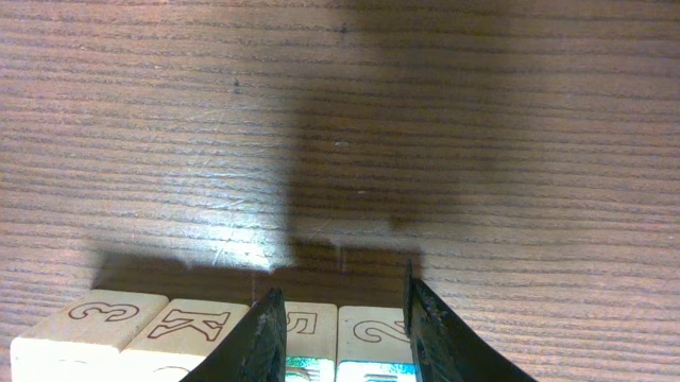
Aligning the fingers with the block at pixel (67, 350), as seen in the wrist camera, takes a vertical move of 0.4 inches down.
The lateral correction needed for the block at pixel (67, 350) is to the left.
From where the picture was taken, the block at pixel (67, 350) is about 3.8 inches away.
